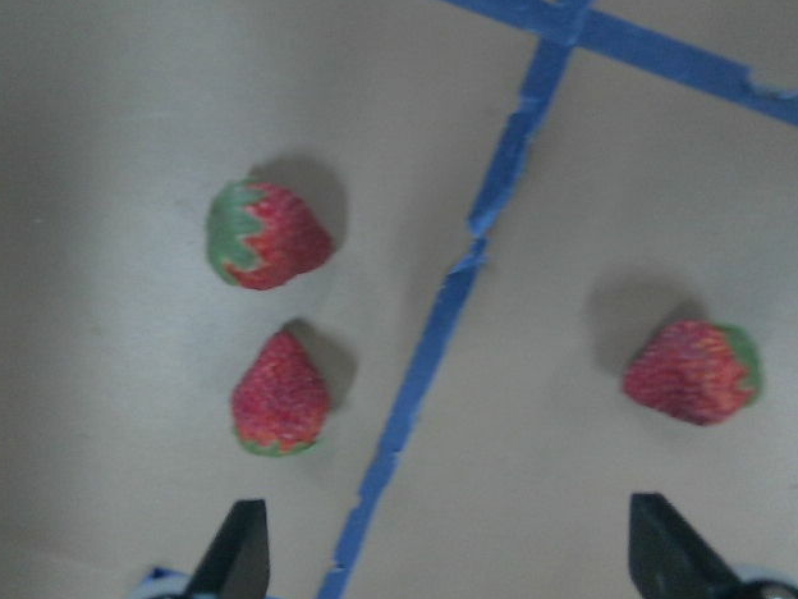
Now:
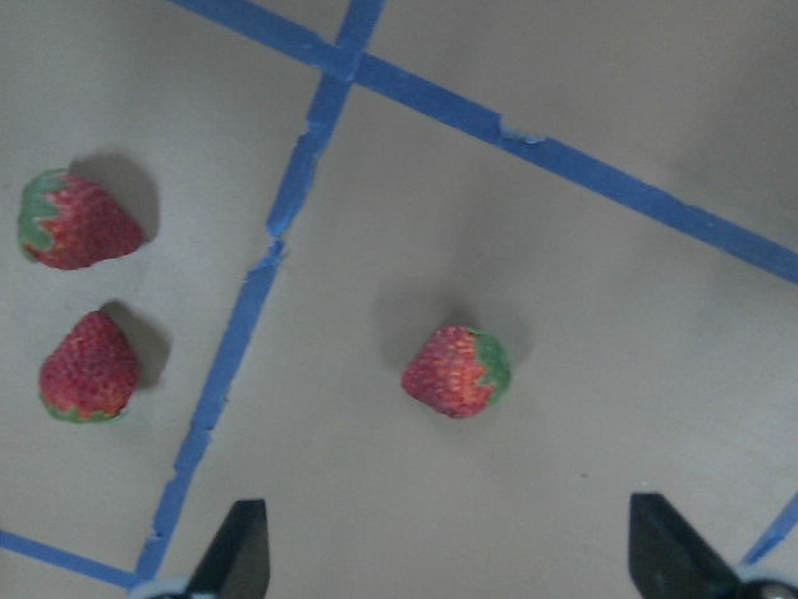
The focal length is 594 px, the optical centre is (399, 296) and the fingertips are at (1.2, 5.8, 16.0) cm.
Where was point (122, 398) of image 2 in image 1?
[317, 425]
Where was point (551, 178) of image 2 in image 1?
out of view
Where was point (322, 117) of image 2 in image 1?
[537, 90]
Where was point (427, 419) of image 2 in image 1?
[661, 429]
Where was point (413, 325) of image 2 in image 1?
[633, 322]
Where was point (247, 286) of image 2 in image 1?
[444, 291]
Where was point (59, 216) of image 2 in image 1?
[264, 231]
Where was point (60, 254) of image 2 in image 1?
[264, 273]
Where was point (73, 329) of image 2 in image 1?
[261, 353]
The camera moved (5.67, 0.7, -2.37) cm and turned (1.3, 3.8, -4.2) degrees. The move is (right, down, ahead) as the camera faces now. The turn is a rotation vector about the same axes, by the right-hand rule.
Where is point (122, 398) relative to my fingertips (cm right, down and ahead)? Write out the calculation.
Match in image 1: (317, 425)
Lens distortion: small
Corrected for the turn = (317, 425) rotated by (-1.3, -3.8, 4.2) degrees = (266, 433)
Parallax in x = 266 − 122 = 144 px
Pixels from centre = 266 − 399 = -133 px
Depth = (focal length × move right − pixels from centre × move ahead) / parallax = (594 × 5.67 − (-133) × (-2.37)) / 144 = (3367.98 − 315.21) / 144 = 3052.77 / 144 = 21.2 cm
Right of the camera = (x − centre x) × depth / focal length = (122 − 399) × 21.2 / 594 = -9.9 cm
Down from the camera = (y − centre y) × depth / focal length = (398 − 296) × 21.2 / 594 = 3.6 cm
From the fingertips = (right, down, depth) − fingertips = (-9.9, 3.6, 21.2) − (1.2, 5.8, 16.0) = (-11.1, -2.2, 5.2) cm
Is that point where the fingertips would close? no
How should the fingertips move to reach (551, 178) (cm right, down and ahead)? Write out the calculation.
Match in image 1: out of view, so can't triangulate
Depth ≈ 20.2 cm
Right of the camera = (x − centre x) × depth / focal length = (551 − 399) × 20.2 / 594 = 5.2 cm
Down from the camera = (y − centre y) × depth / focal length = (178 − 296) × 20.2 / 594 = -4.0 cm
From the fingertips = (right, down, depth) − fingertips = (5.2, -4.0, 20.2) − (1.2, 5.8, 16.0) = (4.0, -9.8, 4.2) cm
Is that point where the fingertips would close? no
